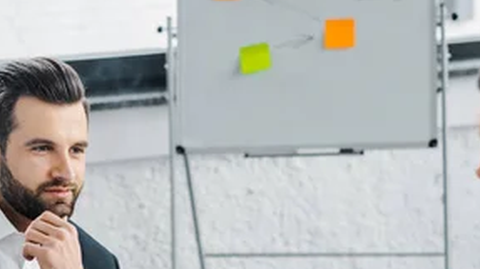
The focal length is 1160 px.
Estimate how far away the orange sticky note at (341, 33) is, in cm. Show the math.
Endpoints: (323, 33), (356, 33)
Physical size ~ 8.2 cm
Size in pixels = 356 - 323 = 33 px
Distance = focal length * physical size / size in pixels = 1160 * 8.2 / 33 = 288.2 cm
